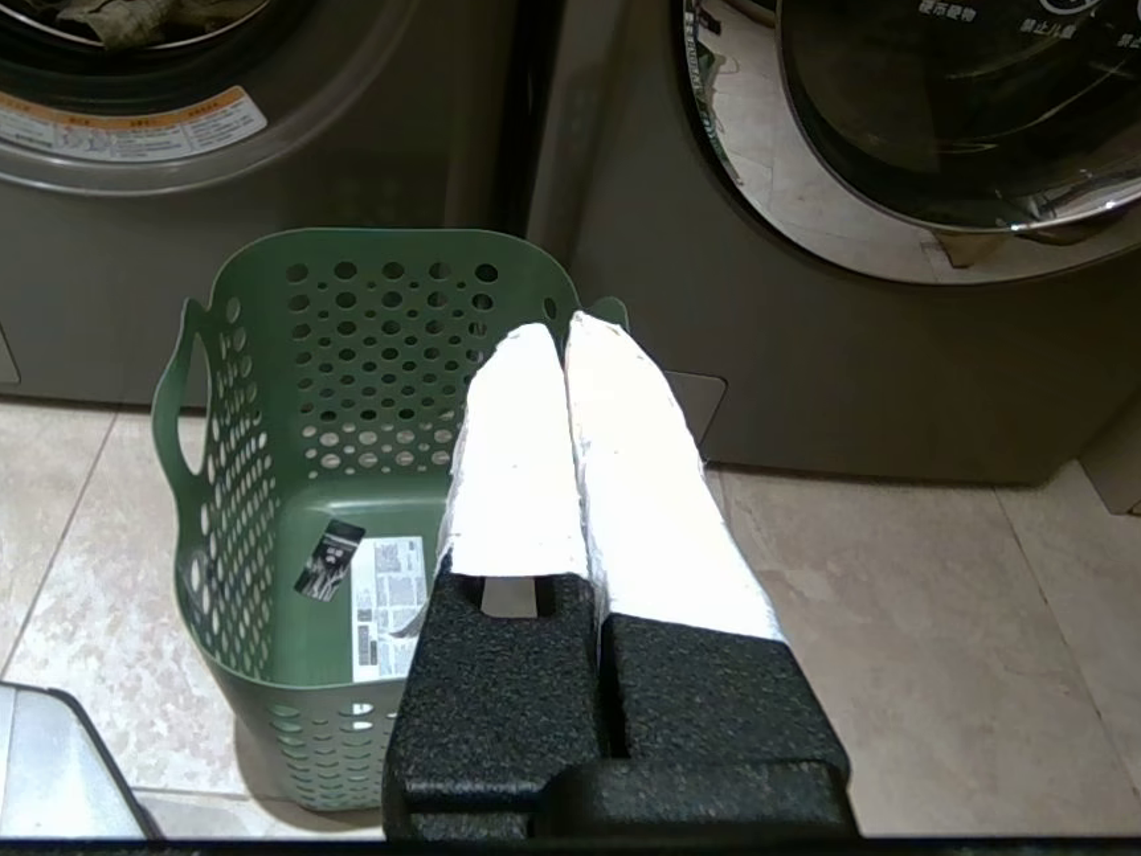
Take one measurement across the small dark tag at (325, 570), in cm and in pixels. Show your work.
Actual size: about 8.2 cm
Opposite edges: (311, 597), (350, 525)
Apparent size = sqrt((350 - 311)^2 + (597 - 525)^2) = 82 px
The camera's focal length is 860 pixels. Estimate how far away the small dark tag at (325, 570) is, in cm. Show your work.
Depth = focal length * actual size / apparent size = 860 * 8.2 / 82 = 86.0 cm
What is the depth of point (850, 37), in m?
0.60
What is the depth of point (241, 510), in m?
0.68
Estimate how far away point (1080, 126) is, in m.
0.65
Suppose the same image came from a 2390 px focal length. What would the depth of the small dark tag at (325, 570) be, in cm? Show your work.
Depth = focal length * actual size / apparent size = 2390 * 8.2 / 82 = 239.0 cm
